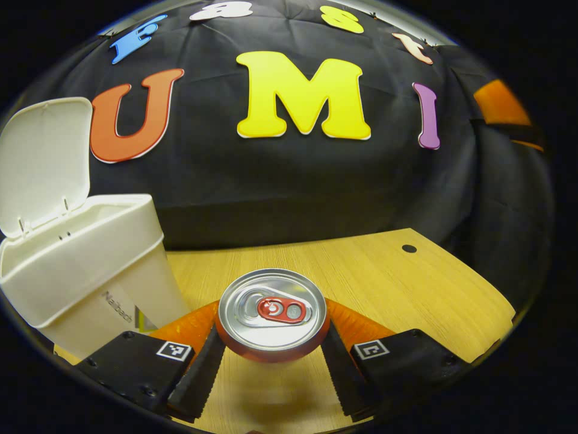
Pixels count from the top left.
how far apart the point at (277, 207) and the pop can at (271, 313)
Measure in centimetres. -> 39.6 cm.
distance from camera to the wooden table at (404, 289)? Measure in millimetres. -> 364 mm.
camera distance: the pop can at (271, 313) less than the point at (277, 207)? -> Yes.
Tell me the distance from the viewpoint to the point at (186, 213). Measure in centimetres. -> 43.3 cm.
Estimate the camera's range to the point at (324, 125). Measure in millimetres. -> 425 mm.
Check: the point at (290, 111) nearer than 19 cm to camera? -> No.
